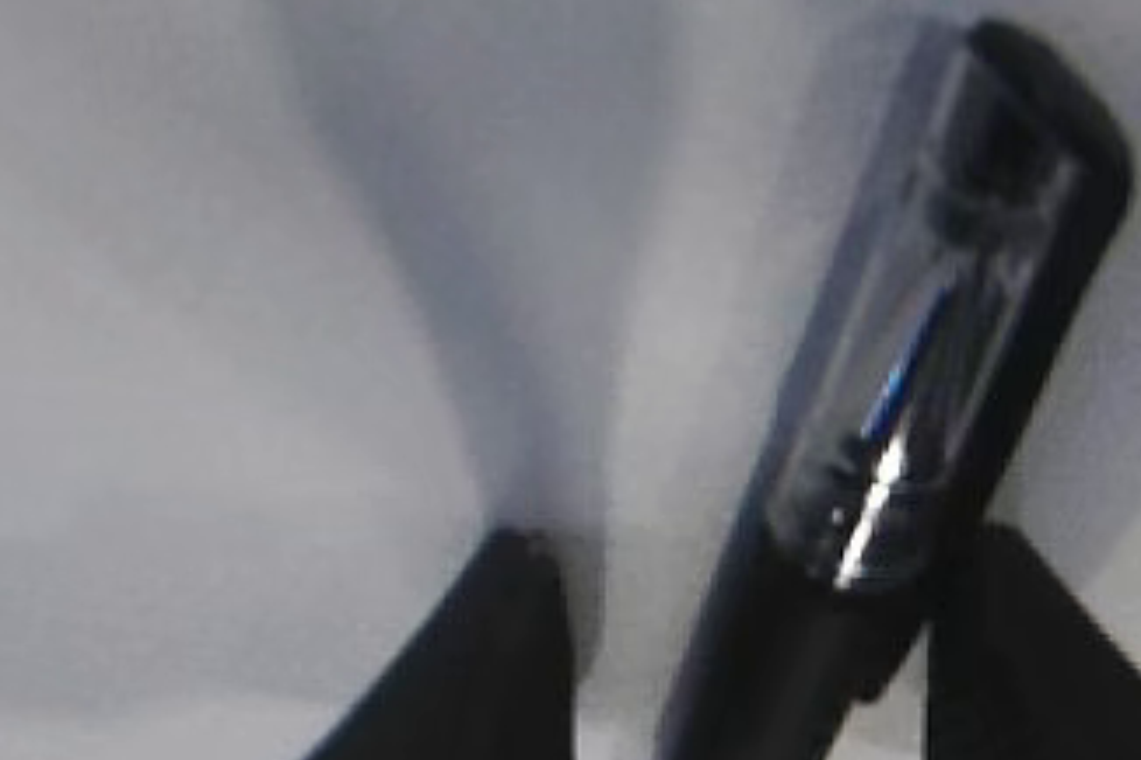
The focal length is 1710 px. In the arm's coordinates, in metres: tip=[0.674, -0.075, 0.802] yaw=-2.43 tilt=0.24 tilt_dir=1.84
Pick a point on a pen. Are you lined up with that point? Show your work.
Pen: at (869, 499)
Going straight down, the gripper lands at: (738, 583)
Offset right in the picture: about 0.009 m
Offset up in the picture: about 0.013 m
Picture right, in the arm's axes = (cos(yaw), sin(yaw)) = (cos(-2.43), sin(-2.43)) = (-0.757, -0.653)
Picture up, in the arm's axes = (-sin(yaw), cos(yaw)) = (0.653, -0.757)
Move = offset right * picture right + offset up * picture up = 0.009 * (-0.757, -0.653) + 0.013 * (0.653, -0.757) = (0.002, -0.016) m
Goal = tip + move = (0.674, -0.075) + (0.002, -0.016) = (0.676, -0.091) m
Distance to move = sqrt(0.002^2 + (-0.016)^2) = 0.016 m
Lined up (within 0.02 m)? 0.016 < 0.02, so yes
